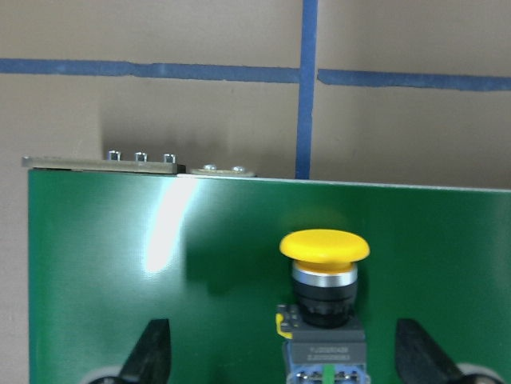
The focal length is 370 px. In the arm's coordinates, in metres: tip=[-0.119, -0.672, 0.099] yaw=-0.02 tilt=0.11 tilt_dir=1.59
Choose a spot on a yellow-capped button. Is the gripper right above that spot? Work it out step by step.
Yellow-capped button: at (325, 251)
Where the gripper would land: (282, 306)
Offset right in the picture ≈ 0.020 m
Offset up in the picture ≈ 0.029 m
Picture right, in the arm's axes = (cos(yaw), sin(yaw)) = (cos(-0.02), sin(-0.02)) = (1.000, -0.020)
Picture up, in the arm's axes = (-sin(yaw), cos(yaw)) = (0.020, 1.000)
Move = offset right × picture right + offset up × picture up = 0.020 × (1.000, -0.020) + 0.029 × (0.020, 1.000) = (0.021, 0.029) m
Goal = tip + move = (-0.119, -0.672) + (0.021, 0.029) = (-0.098, -0.643) m
Distance to move = √(0.021² + 0.029²) = 0.036 m
Lined up (within 0.02 m)? 0.036 ≥ 0.02, so no
